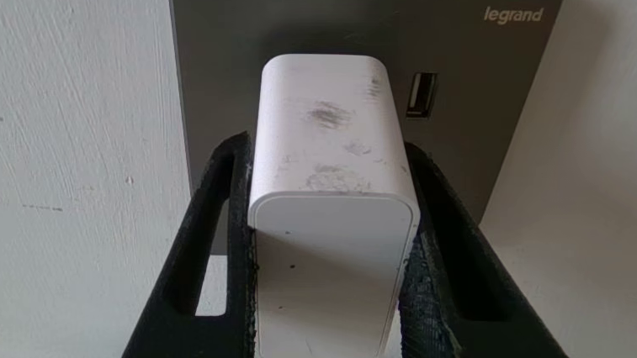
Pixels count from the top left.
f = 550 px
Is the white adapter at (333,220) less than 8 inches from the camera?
Yes.
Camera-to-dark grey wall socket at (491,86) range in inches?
The distance from the camera to the dark grey wall socket at (491,86) is 5.3 inches.
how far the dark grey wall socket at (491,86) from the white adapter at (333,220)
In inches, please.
The straight-line distance between the dark grey wall socket at (491,86) and the white adapter at (333,220) is 2.4 inches.
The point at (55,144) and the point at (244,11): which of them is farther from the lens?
Comparing how far the point at (55,144) and the point at (244,11) are from the camera, the farther is the point at (55,144).
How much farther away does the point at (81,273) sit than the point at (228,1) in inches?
Subtracting the depth of the point at (228,1) from that of the point at (81,273) gives 2.8 inches.
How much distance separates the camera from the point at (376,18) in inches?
The point at (376,18) sits 4.8 inches from the camera.
